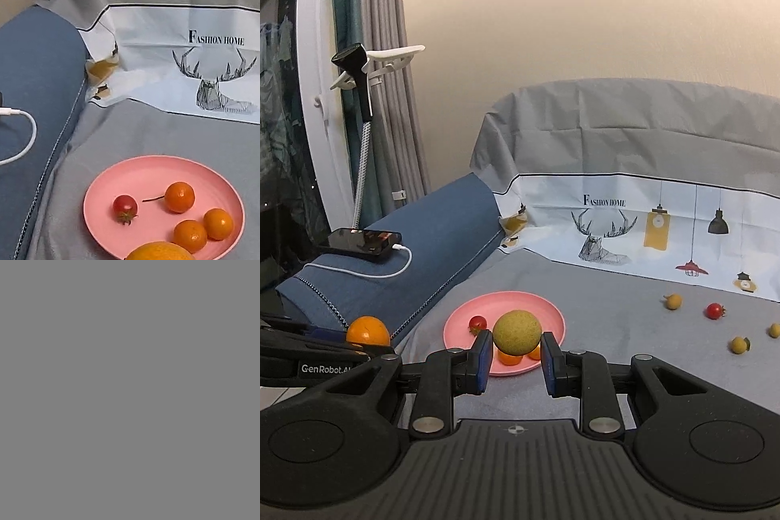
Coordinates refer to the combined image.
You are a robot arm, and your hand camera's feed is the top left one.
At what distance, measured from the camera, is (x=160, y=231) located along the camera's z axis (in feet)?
1.364

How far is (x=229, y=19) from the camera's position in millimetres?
728

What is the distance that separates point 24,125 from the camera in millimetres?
392

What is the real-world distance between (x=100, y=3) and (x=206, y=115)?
1.034 feet

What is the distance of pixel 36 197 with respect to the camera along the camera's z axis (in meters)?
0.427

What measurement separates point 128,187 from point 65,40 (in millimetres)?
310

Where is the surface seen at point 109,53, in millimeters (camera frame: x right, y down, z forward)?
(-42, -154, 697)

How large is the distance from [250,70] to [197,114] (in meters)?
0.196

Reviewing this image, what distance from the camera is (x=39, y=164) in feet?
1.432

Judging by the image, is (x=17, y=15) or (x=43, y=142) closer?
(x=43, y=142)

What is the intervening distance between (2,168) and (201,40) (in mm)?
559

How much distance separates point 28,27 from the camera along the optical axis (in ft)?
2.043

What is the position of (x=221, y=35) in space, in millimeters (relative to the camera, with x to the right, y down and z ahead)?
(193, -212, 742)

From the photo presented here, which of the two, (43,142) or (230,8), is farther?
(230,8)

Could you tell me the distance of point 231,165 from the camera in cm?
54.0

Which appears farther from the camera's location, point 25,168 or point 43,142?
point 43,142

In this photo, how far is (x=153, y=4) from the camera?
73.3cm
